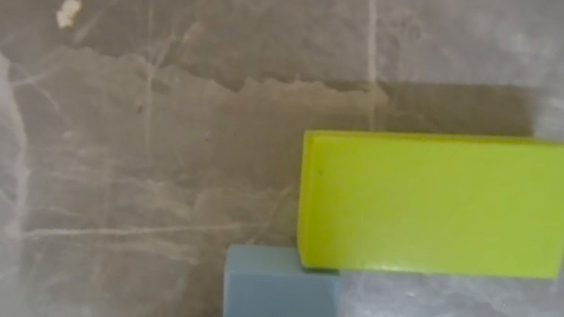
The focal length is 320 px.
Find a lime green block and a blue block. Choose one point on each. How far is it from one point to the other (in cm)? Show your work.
Lime green block: pixel (461, 205), depth ~ 7.2 cm
Blue block: pixel (281, 299), depth ~ 7.9 cm
Gap across the image ~ 4.6 cm
Depth gap = 7.9 - 7.2 = 0.7 cm
Total distance = sqrt(gap across the image**2 + depth gap**2) = sqrt(4.6**2 + 0.7**2) = 4.7 cm
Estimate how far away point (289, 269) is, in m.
0.08
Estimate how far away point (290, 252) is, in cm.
8.6
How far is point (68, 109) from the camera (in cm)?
8.7
